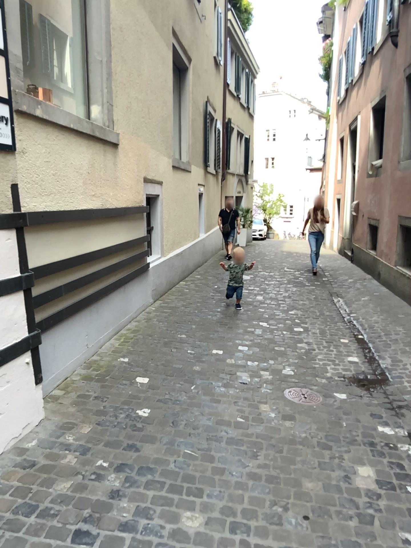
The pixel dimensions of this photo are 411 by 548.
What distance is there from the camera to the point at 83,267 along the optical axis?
3.77 metres

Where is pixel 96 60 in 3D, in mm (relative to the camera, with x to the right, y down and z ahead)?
(-1036, -1991, 4348)

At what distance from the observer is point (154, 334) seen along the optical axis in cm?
473

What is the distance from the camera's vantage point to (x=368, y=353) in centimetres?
452

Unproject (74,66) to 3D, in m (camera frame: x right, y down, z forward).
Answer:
(-1.24, -1.93, 4.35)

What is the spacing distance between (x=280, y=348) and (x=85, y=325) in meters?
1.91

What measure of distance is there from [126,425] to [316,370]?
1902 mm

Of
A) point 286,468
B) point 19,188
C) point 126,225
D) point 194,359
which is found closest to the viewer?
point 286,468

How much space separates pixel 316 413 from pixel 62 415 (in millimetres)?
1692

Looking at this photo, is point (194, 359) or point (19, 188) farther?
point (194, 359)

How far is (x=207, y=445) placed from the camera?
262 cm

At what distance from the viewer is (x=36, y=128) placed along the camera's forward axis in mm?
2967

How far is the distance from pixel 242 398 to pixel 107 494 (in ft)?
4.64

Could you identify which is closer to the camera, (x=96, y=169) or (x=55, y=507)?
(x=55, y=507)

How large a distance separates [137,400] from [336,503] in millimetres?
1456

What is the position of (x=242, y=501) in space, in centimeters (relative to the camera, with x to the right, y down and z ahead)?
(18, 110, 215)

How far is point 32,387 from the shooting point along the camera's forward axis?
2.61m

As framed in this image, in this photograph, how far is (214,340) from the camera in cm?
466

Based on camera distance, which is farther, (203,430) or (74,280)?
(74,280)

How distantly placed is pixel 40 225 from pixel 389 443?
8.65 ft

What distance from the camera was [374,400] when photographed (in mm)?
3430

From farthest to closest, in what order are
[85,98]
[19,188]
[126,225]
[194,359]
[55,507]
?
[126,225], [85,98], [194,359], [19,188], [55,507]

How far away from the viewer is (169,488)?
2.18 metres
